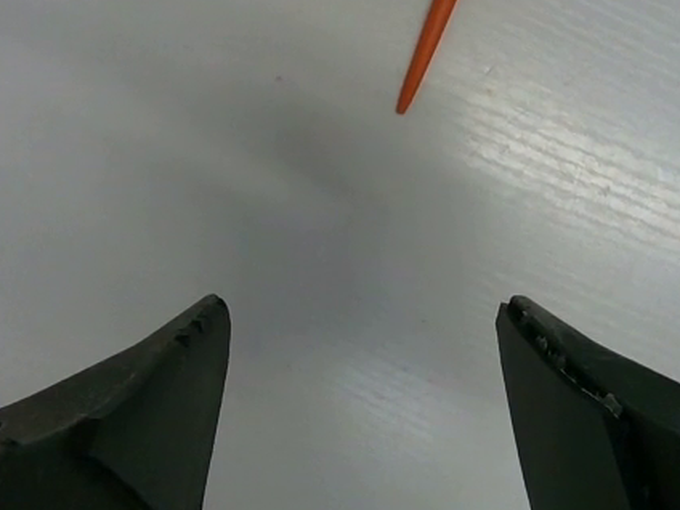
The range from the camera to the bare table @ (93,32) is 24.2 cm.
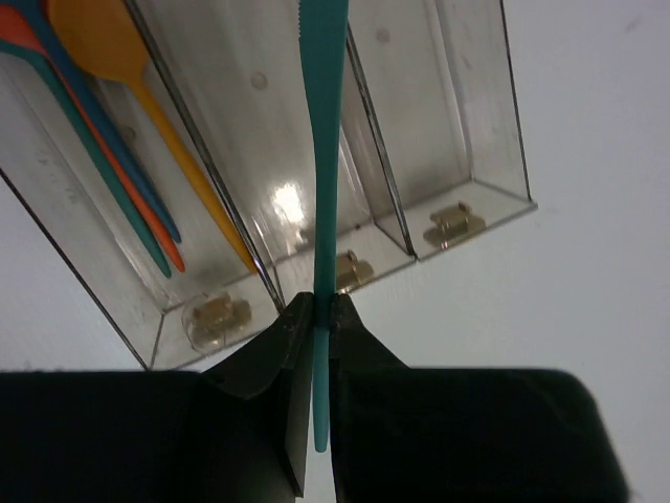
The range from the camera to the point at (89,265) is 25.1 cm.
